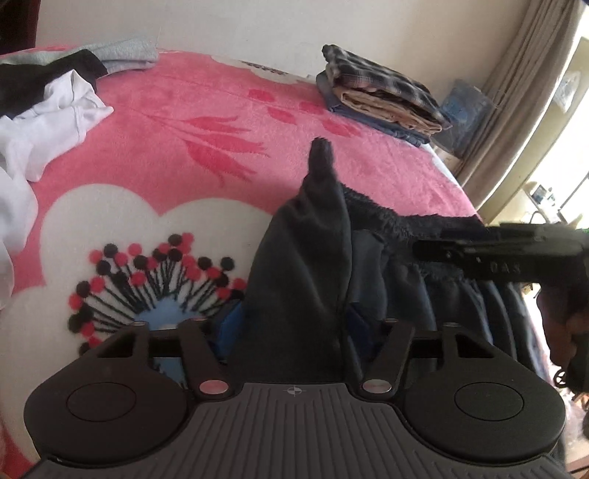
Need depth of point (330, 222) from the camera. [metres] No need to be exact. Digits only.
0.18
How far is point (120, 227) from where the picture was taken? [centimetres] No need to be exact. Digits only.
16
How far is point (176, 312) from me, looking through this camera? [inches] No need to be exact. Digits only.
6
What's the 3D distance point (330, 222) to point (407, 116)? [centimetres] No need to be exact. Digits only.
39
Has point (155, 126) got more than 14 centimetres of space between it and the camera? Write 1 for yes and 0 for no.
1
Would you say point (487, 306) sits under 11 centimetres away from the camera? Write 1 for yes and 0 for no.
0
